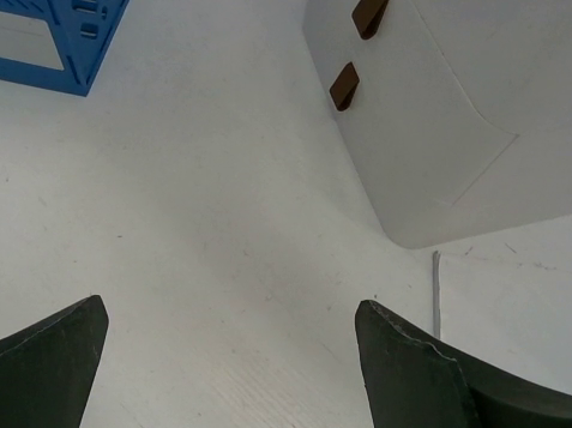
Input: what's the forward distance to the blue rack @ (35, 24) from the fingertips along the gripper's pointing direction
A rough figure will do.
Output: 28 centimeters.
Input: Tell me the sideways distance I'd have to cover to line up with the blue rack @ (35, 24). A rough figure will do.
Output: Left 16 centimeters.
